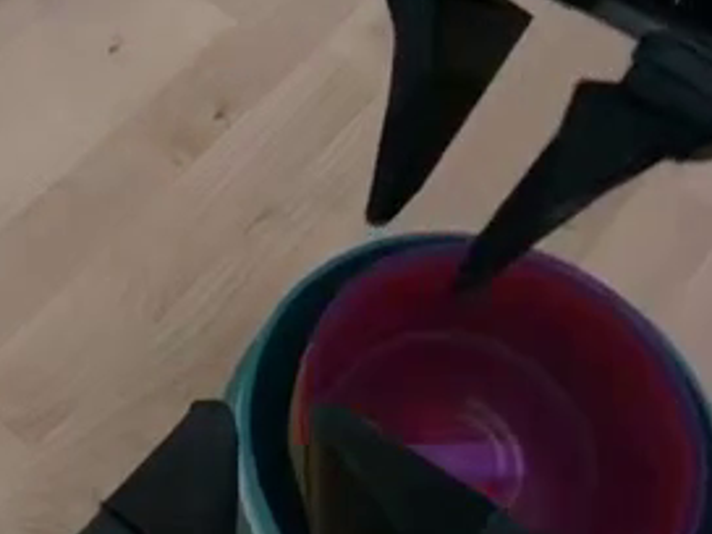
1. which one is more distant pixel 119,516 or pixel 595,9
Reply in plain English.
Between pixel 119,516 and pixel 595,9, the greater distance from the camera belongs to pixel 595,9.
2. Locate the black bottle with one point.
I can't see the black bottle here.
3. Locate the red bowl and estimate the distance from the camera (inches).
365,352, 11.5 inches
4. depth from camera for pixel 367,441
Reply in plain English.
Measured from the camera, pixel 367,441 is 3.7 inches away.
